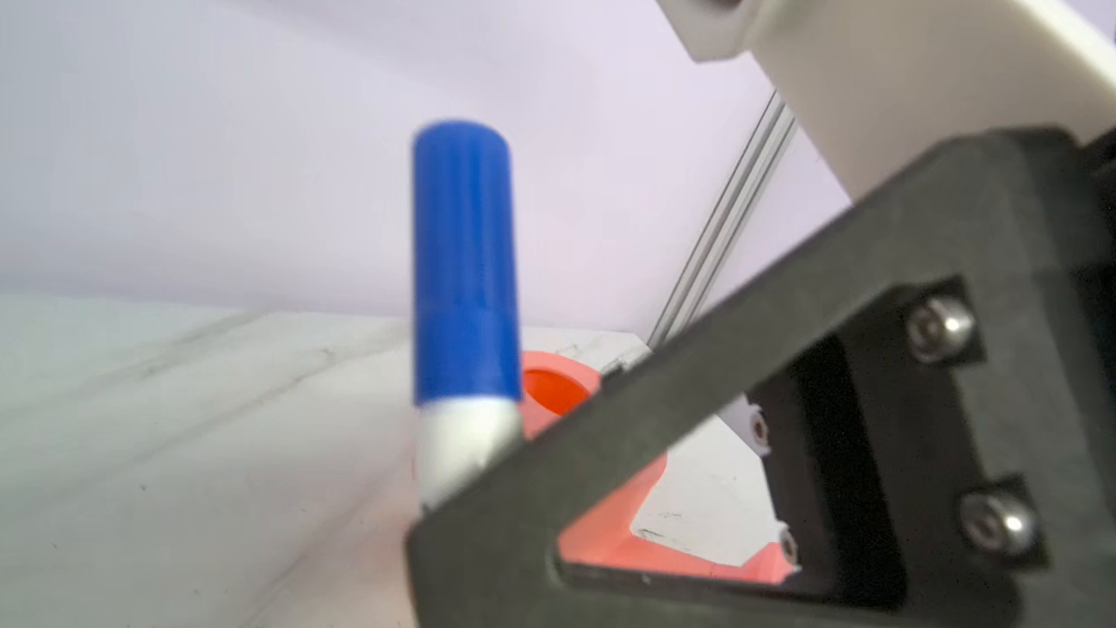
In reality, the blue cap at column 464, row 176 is 12mm wide.
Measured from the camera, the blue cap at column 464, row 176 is 74mm away.
